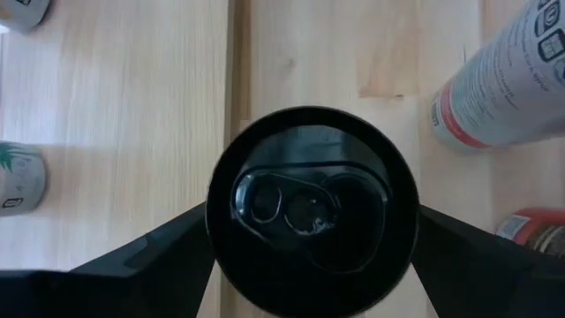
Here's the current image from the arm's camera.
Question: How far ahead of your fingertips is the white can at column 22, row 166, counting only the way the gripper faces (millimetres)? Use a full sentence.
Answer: Along the tool axis, the white can at column 22, row 166 sits beyond the tool tip by 91 mm.

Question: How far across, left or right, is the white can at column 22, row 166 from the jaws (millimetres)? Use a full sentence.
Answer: The left/right displacement of the white can at column 22, row 166 relative to the tool tip is 198 mm left.

